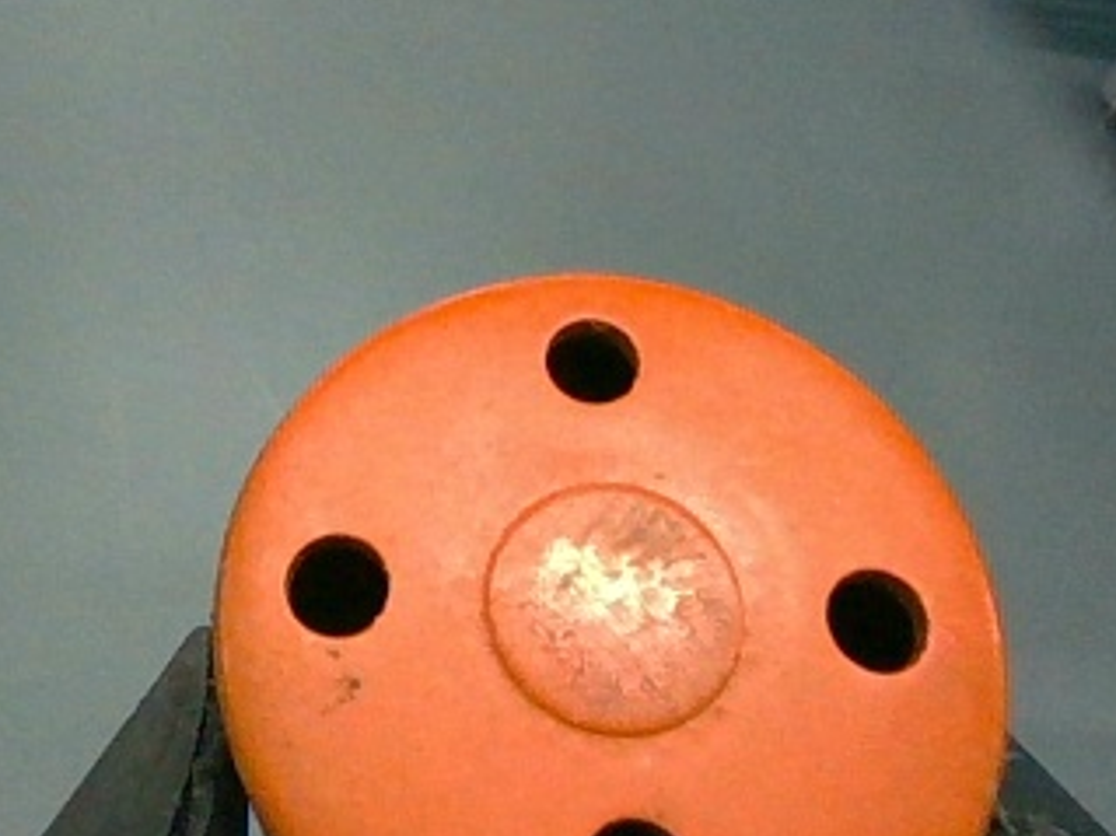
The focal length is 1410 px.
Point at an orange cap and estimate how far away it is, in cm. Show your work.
Pixel: (606, 662)
Opposite edges: (218, 666), (1002, 666)
Apparent span = 1002 − 218 = 784 px
True span ≈ 4.1 cm
Distance = focal length × true span ÷ apparent span = 1410 × 4.1 ÷ 784 = 7.4 cm
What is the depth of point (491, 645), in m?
0.072
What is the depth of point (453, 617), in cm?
7.3
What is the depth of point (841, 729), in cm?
7.1
